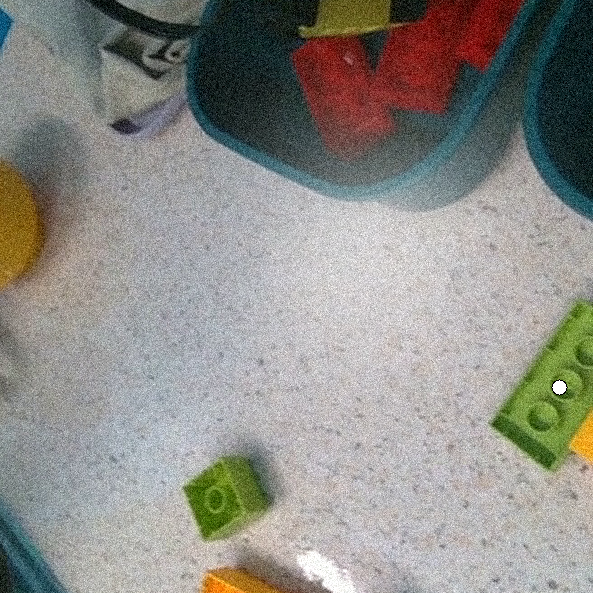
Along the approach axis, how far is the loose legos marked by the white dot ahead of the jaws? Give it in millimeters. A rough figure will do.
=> 174 millimetres
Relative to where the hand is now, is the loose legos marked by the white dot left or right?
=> Right
